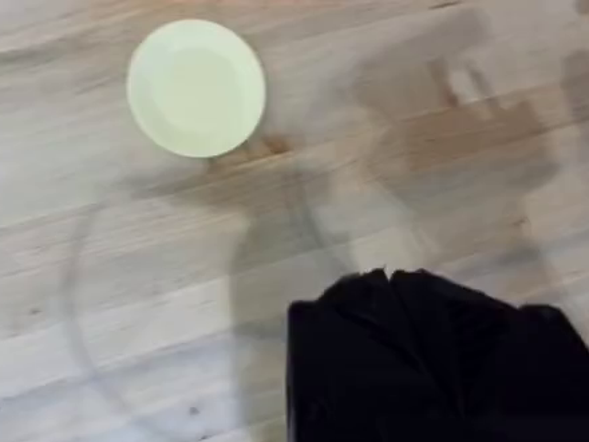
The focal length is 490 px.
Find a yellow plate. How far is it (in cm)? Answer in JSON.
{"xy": [198, 87], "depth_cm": 41.7}
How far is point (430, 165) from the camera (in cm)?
45.0
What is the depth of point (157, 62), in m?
0.410
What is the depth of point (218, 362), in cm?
43.8
